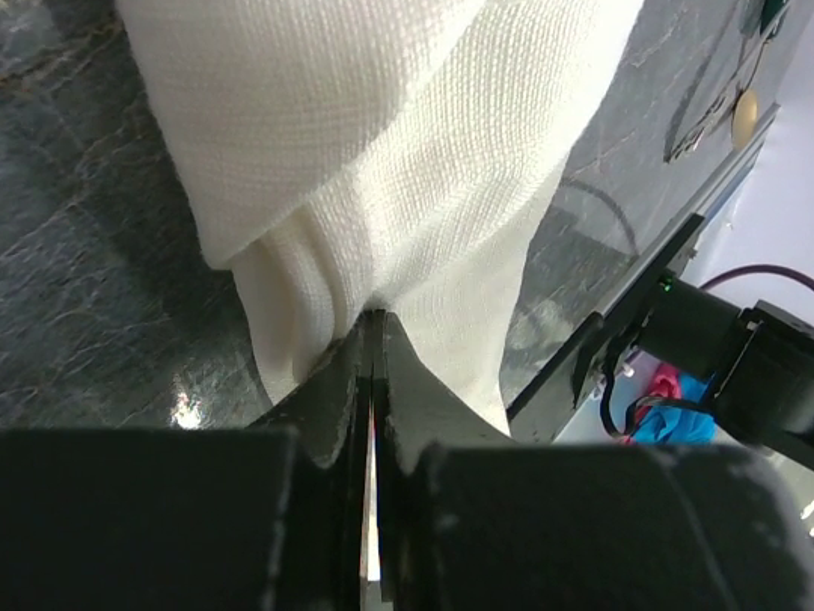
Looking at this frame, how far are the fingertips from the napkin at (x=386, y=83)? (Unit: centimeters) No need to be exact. 7 centimeters.
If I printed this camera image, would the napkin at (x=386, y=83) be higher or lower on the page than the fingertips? Higher.
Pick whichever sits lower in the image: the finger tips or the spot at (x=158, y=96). The finger tips.
